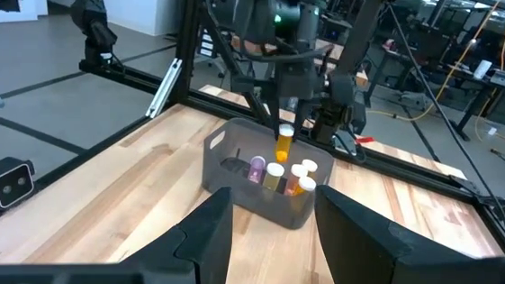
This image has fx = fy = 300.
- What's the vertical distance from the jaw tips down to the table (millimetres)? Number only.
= 238
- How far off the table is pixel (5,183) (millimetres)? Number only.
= 43
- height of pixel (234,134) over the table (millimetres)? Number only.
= 52
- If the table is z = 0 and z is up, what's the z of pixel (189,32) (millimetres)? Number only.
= 161
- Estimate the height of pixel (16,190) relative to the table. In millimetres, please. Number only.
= 27
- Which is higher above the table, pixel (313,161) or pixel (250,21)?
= pixel (250,21)
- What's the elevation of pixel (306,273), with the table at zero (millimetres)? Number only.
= 0
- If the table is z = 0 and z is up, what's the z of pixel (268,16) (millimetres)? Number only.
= 265
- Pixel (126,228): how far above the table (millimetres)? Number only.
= 0
